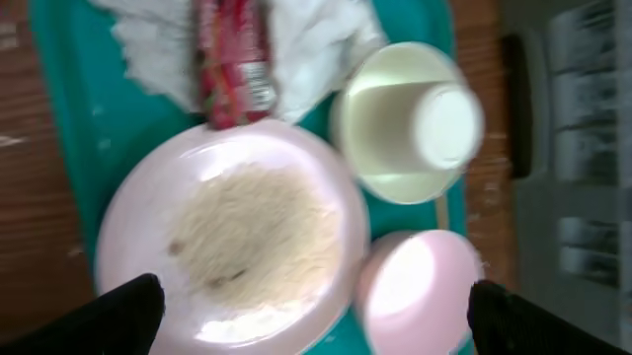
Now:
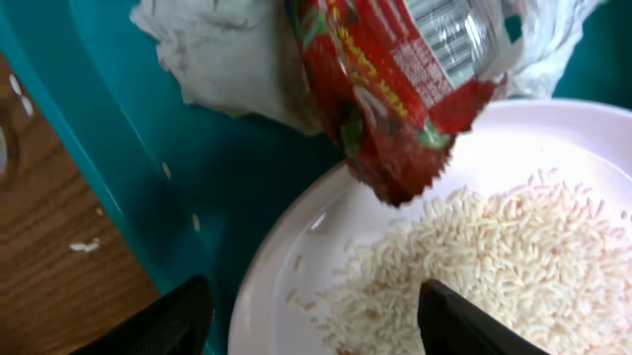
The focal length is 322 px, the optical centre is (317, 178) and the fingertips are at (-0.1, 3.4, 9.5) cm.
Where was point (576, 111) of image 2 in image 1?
[292, 133]
